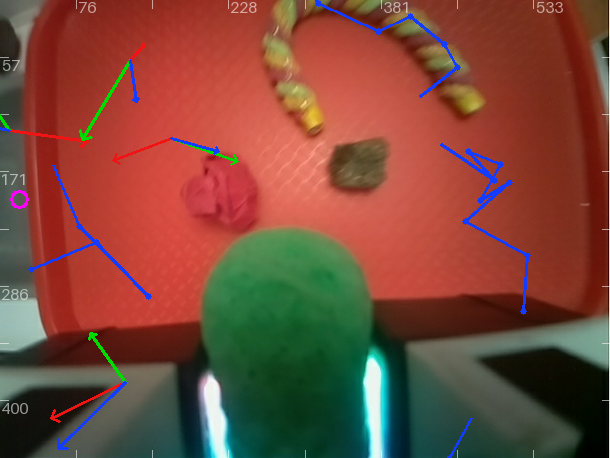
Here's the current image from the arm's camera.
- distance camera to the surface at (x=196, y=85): 0.207 m
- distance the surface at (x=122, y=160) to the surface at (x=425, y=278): 0.220 m
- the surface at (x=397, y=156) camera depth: 0.204 m
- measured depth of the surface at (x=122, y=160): 0.211 m
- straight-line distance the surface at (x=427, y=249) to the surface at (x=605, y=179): 0.134 m
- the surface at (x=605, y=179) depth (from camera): 0.191 m
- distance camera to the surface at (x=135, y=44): 0.208 m
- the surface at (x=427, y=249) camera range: 0.206 m
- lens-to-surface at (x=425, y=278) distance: 0.207 m
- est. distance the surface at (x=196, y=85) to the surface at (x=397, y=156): 0.142 m
